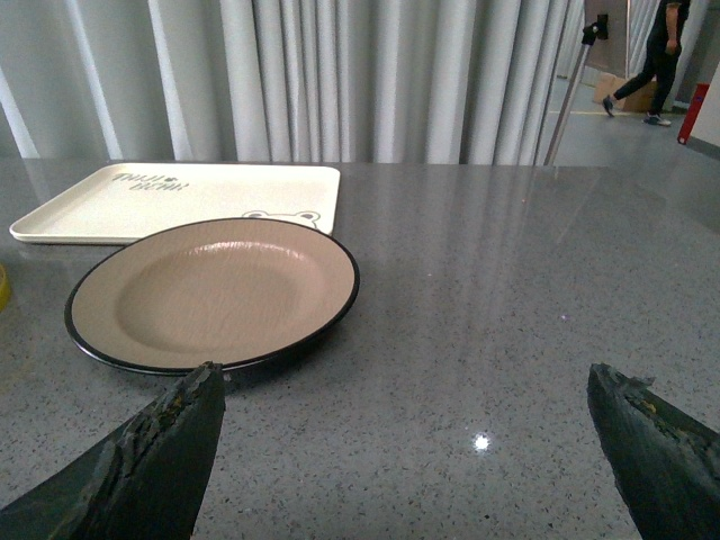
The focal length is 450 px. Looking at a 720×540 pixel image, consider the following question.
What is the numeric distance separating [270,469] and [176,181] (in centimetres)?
56.1

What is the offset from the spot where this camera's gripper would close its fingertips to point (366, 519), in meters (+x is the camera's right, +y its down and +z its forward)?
(-0.005, 0.109, 0.140)

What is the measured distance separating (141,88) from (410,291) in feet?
2.061

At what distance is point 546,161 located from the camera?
849mm

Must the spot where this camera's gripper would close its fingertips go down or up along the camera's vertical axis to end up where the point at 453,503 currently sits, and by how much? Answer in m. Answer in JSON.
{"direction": "down", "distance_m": 0.105}

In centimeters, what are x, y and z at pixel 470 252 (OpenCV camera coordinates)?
(12.6, -2.6, 51.4)

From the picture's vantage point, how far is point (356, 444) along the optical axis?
283 mm

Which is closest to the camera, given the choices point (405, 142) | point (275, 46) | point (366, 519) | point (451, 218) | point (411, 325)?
point (366, 519)

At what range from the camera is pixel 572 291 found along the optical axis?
445 millimetres

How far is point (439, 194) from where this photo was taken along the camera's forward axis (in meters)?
0.676

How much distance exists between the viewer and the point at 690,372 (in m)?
0.345

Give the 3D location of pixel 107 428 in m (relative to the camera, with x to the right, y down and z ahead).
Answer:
(-0.166, 0.100, 0.292)

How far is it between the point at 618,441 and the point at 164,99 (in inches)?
33.57

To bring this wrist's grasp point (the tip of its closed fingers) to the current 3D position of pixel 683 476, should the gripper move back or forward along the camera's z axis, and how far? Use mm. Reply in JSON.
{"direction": "back", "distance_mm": 27}

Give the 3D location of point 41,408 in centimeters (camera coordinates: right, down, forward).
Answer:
(-21.9, 9.2, 30.5)

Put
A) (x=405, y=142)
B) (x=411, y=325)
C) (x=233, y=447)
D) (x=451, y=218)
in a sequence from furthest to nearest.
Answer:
(x=405, y=142)
(x=451, y=218)
(x=411, y=325)
(x=233, y=447)

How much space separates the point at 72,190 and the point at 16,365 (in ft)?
1.231

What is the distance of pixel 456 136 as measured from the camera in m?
0.790

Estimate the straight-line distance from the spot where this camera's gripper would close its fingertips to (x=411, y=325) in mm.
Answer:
296

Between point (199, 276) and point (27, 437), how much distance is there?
179 millimetres

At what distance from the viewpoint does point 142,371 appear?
0.278 metres

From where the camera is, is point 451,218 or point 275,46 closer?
point 451,218

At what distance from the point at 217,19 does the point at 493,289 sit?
0.599m

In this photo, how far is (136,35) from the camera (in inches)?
28.40

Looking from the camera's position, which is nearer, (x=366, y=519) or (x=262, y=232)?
(x=366, y=519)

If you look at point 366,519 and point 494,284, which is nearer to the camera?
point 366,519

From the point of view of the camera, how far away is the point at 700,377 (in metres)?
0.340
